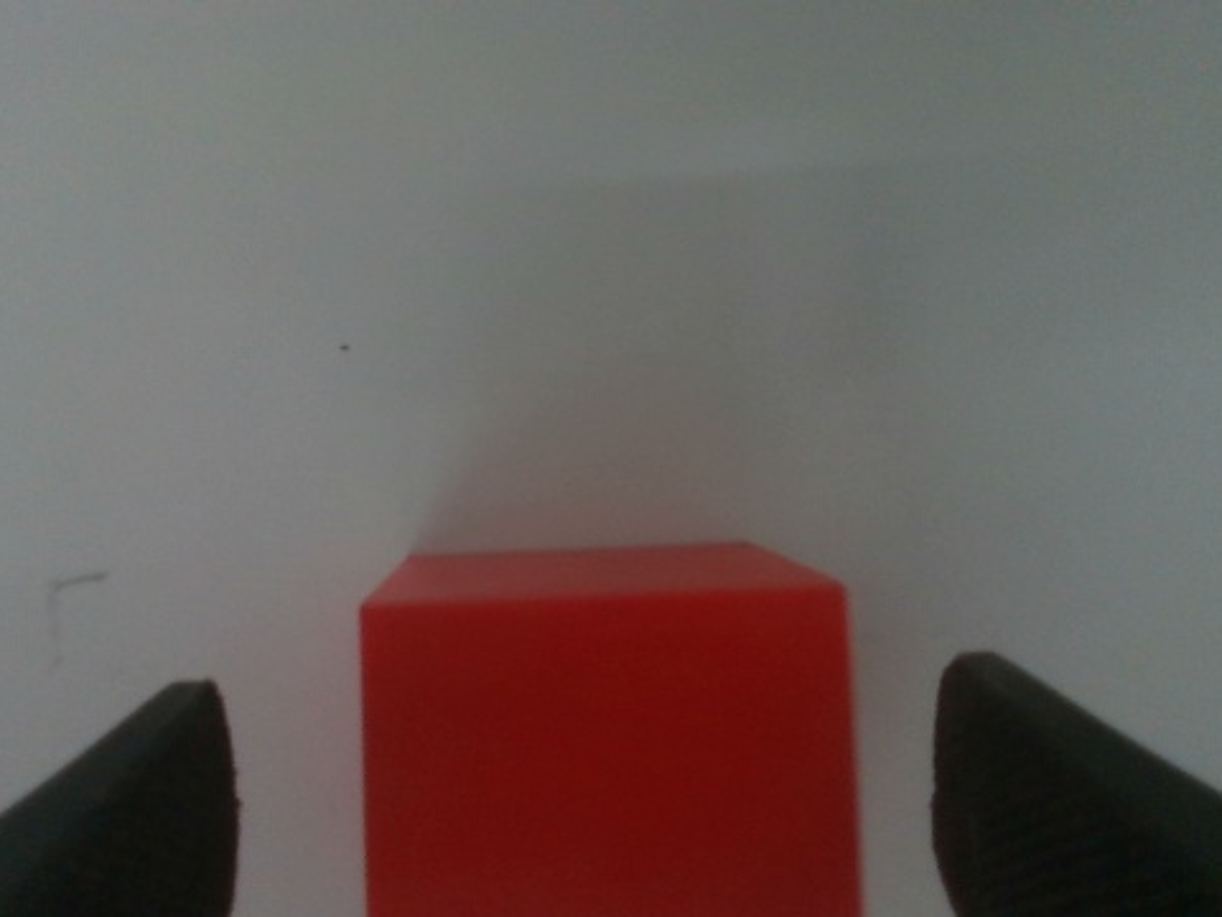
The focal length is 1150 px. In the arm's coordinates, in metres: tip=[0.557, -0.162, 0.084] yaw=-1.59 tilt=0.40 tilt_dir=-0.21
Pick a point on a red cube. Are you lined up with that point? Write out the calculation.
Red cube: pixel (609, 727)
Where the gripper would land: (571, 704)
Offset right in the image ≈ 0.005 m
Offset up in the image ≈ -0.003 m
Image right, in the arm's axes = (cos(yaw), sin(yaw)) = (cos(-1.59), sin(-1.59)) = (-0.019, -1.000)
Image up, in the arm's axes = (-sin(yaw), cos(yaw)) = (1.000, -0.019)
Move = offset right × image right + offset up × image up = 0.005 × (-0.019, -1.000) + (-0.003) × (1.000, -0.019) = (-0.003, -0.005) m
Goal = tip + move = (0.557, -0.162) + (-0.003, -0.005) = (0.554, -0.167) m
Length of the move = √((-0.003)² + (-0.005)²) = 0.006 m
Lined up (within 0.02 m)? 0.006 < 0.02, so yes
